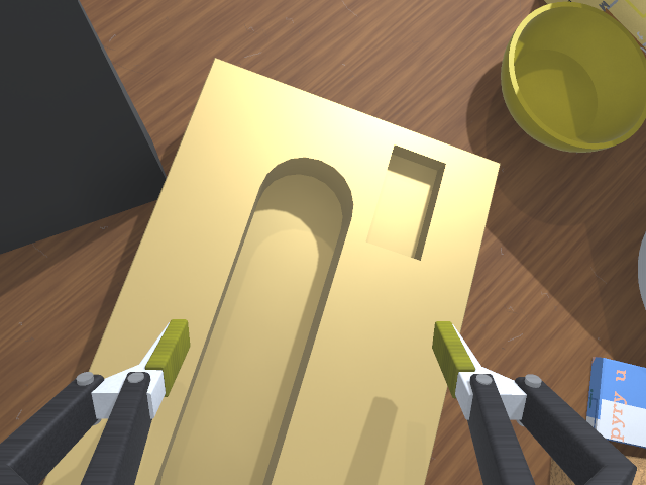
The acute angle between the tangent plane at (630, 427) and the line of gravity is 90°.
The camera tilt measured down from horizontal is 77°.
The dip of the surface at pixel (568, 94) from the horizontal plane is 0°.
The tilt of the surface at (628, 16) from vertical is 0°.
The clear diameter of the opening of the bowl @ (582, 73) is 8.2 cm.
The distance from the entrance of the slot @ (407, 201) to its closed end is 1.0 cm.
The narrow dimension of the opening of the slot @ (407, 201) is 2.7 cm.
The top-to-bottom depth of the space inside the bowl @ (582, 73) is 2.4 cm.
